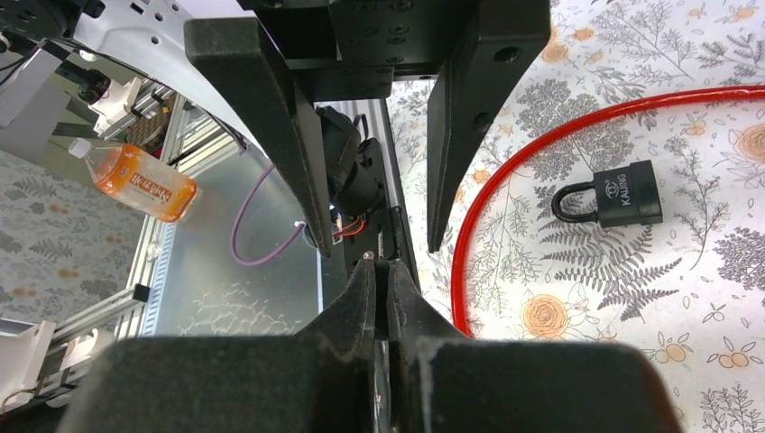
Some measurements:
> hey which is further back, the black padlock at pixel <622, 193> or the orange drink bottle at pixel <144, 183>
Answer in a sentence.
Of the pair the black padlock at pixel <622, 193> and the orange drink bottle at pixel <144, 183>, the one farther out is the orange drink bottle.
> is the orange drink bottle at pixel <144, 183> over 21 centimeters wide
no
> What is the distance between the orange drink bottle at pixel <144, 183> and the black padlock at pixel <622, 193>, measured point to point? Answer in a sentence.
Taking depth into account, the orange drink bottle at pixel <144, 183> and the black padlock at pixel <622, 193> are 28.2 inches apart.
